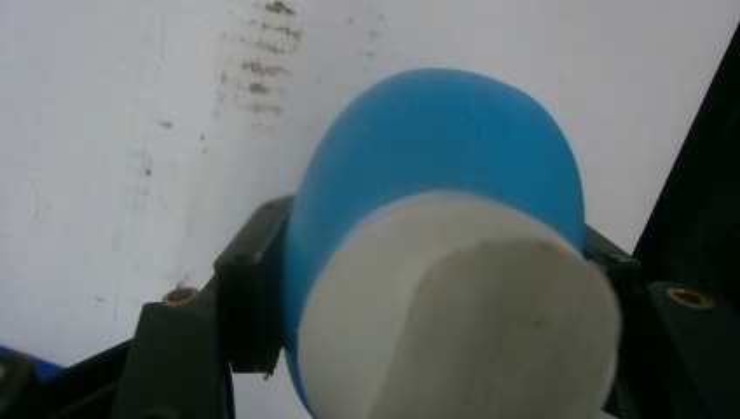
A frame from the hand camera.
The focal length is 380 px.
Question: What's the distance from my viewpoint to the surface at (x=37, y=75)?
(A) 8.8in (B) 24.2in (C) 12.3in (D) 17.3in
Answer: (A)

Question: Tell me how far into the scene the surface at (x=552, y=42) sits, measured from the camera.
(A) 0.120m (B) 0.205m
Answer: (B)

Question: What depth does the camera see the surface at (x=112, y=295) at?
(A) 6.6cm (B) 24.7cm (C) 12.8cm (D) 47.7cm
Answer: (B)

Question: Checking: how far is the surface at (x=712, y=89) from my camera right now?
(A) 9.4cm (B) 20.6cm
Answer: (B)

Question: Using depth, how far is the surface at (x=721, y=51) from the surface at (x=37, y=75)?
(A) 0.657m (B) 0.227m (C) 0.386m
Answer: (C)

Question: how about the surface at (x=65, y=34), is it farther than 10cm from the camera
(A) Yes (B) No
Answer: (A)

